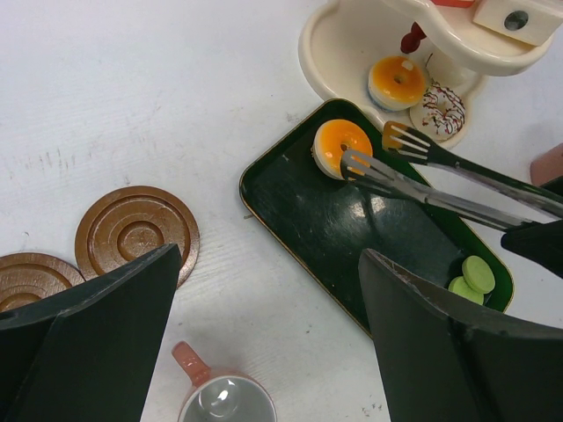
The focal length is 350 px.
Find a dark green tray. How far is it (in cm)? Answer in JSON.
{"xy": [323, 219], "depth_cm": 37.8}
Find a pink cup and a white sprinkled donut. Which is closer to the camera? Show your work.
Pink cup: at (223, 395), depth ≈ 29.5 cm
White sprinkled donut: at (438, 116), depth ≈ 41.1 cm
Compare the depths: 29.5 < 41.1
Closer: pink cup
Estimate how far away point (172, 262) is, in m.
0.14
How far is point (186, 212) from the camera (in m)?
0.34
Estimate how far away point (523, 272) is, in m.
0.44
